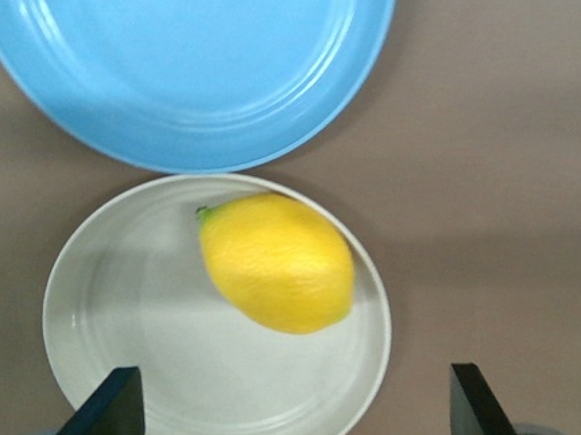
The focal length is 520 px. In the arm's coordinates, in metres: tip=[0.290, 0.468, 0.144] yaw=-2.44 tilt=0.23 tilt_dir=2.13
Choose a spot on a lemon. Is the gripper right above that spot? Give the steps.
Lemon: pixel (278, 263)
Spot straight below the gripper: (314, 232)
Offset right in the picture ≈ -0.017 m
Offset up in the picture ≈ -0.011 m
Picture right, in the arm's axes = (cos(yaw), sin(yaw)) = (cos(-2.44), sin(-2.44)) = (-0.764, -0.645)
Picture up, in the arm's axes = (-sin(yaw), cos(yaw)) = (0.645, -0.764)
Move = offset right × picture right + offset up × picture up = -0.017 × (-0.764, -0.645) + (-0.011) × (0.645, -0.764) = (0.006, 0.019) m
Goal = tip + move = (0.290, 0.468) + (0.006, 0.019) = (0.296, 0.487) m
Length of the move = √(0.006² + 0.019²) = 0.01992 m
Lined up (within 0.02 m)? 0.01992 < 0.02, so yes
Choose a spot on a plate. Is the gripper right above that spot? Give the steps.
Plate: pixel (215, 388)
Spot straight below the gripper: (314, 232)
Offset right in the picture ≈ -0.068 m
Offset up in the picture ≈ -0.126 m
Picture right, in the arm's axes = (cos(yaw), sin(yaw)) = (cos(-2.44), sin(-2.44)) = (-0.764, -0.645)
Picture up, in the arm's axes = (-sin(yaw), cos(yaw)) = (0.645, -0.764)
Move = offset right × picture right + offset up × picture up = -0.068 × (-0.764, -0.645) + (-0.126) × (0.645, -0.764) = (-0.029, 0.140) m
Goal = tip + move = (0.290, 0.468) + (-0.029, 0.140) = (0.261, 0.608) m
Length of the move = √((-0.029)² + 0.140²) = 0.143 m
Lined up (within 0.02 m)? 0.143 ≥ 0.02, so no
